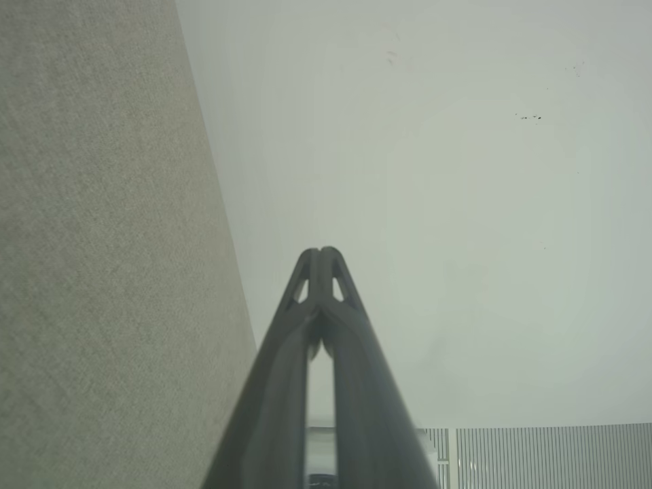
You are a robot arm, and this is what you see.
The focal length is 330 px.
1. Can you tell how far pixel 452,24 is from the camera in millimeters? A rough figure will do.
481
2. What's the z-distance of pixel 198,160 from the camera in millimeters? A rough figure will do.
311
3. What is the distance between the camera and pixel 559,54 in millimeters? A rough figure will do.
496
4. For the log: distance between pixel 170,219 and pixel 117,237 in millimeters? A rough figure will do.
59
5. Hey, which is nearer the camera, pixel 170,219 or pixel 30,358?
pixel 30,358
